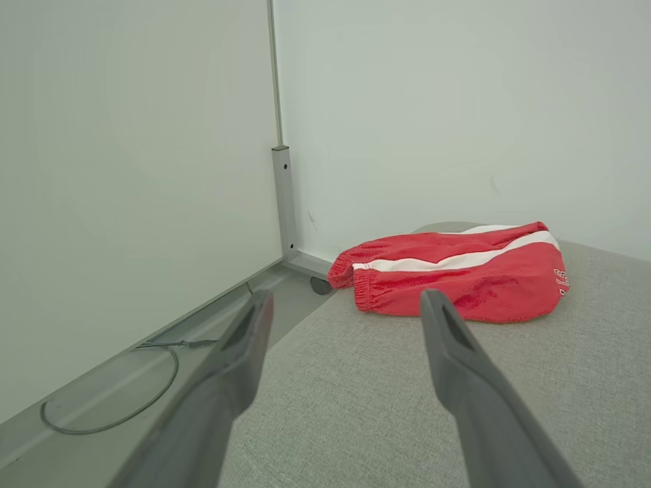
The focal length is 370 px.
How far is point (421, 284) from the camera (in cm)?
37.4
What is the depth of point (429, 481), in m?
0.237
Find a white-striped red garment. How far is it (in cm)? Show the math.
Location: (492, 266)
Edge pixels: (331, 284), (564, 269)
Size in the image = sqrt((564 - 331)^2 + (284 - 269)^2) = 233 px
Real size: about 24.6 cm
Distance from the camera = focal length * real size / size in the image = 370 * 24.6 / 233 = 39.1 cm
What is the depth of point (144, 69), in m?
0.607
